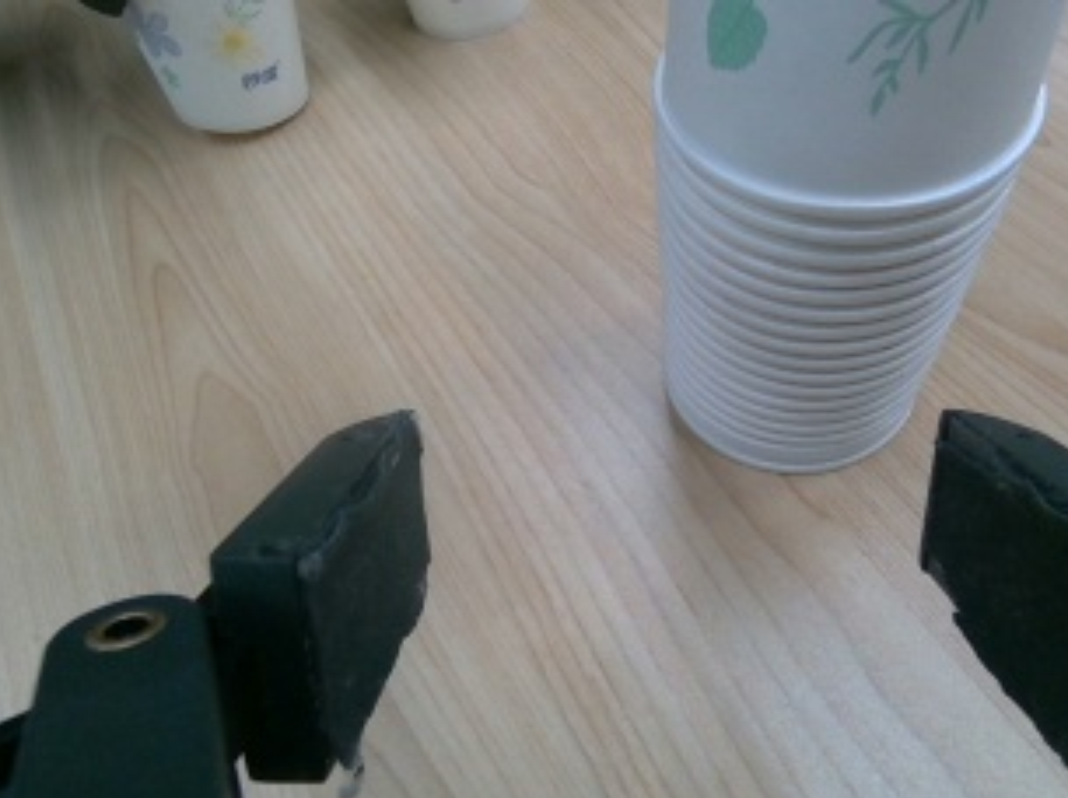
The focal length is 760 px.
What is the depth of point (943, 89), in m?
0.115
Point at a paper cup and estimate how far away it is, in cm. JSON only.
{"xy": [849, 96], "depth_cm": 11.5}
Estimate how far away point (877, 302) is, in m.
0.150
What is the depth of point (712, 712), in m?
0.176
